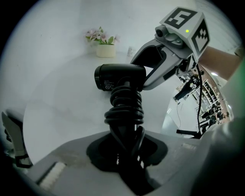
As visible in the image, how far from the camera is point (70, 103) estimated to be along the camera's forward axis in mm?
121

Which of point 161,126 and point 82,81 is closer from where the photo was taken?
point 161,126

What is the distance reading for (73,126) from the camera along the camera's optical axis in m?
0.10

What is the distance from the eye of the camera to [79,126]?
0.10 m

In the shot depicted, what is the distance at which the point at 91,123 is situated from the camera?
0.11m

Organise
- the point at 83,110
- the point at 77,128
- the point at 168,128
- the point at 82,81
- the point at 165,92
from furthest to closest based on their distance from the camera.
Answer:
the point at 168,128, the point at 165,92, the point at 82,81, the point at 83,110, the point at 77,128

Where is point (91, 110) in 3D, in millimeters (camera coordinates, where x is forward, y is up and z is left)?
(130, -28, 80)

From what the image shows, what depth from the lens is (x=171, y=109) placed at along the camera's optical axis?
1410 mm

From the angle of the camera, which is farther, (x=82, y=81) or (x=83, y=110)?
(x=82, y=81)

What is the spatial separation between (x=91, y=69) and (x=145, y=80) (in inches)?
9.60

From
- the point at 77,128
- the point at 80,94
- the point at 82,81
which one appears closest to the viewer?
the point at 77,128

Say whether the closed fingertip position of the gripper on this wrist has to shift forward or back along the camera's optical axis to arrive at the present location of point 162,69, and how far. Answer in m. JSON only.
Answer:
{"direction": "back", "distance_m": 0.033}

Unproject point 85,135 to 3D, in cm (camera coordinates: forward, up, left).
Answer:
(9.6, -7.6, 8.0)

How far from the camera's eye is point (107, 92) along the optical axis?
0.558ft

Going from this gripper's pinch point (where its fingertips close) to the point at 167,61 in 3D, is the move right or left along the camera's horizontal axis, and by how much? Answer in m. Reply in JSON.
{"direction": "right", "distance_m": 0.062}

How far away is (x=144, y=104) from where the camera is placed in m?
0.17

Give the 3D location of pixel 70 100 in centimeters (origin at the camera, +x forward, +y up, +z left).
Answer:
(12.7, -0.3, 15.0)

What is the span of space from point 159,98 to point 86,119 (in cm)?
24.5

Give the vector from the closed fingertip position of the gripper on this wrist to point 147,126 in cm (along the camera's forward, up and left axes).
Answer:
(2.5, -1.8, -5.3)

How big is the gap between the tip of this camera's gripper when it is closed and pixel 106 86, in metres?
0.10

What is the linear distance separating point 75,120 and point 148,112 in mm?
188

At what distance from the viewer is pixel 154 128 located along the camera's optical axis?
0.14 metres

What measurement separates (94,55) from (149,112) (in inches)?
18.25

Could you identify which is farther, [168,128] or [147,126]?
[168,128]

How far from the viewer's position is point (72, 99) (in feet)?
0.43

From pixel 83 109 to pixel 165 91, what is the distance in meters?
0.33

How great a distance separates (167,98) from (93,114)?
0.910 feet
